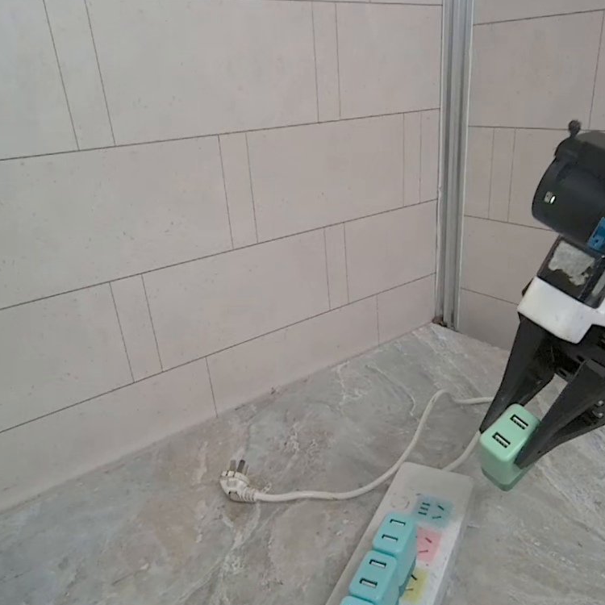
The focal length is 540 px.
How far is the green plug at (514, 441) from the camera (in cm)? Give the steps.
Physical size ≈ 5.1 cm
Edges: (483, 473), (538, 419)
Size in the image = √((538 − 483)² + (473 − 419)²) = 77 px
Depth = focal length × physical size ÷ size in the image = 540 × 5.1 ÷ 77 = 35.8 cm
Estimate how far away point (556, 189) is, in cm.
32.9
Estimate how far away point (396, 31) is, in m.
0.75
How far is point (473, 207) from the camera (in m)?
0.90
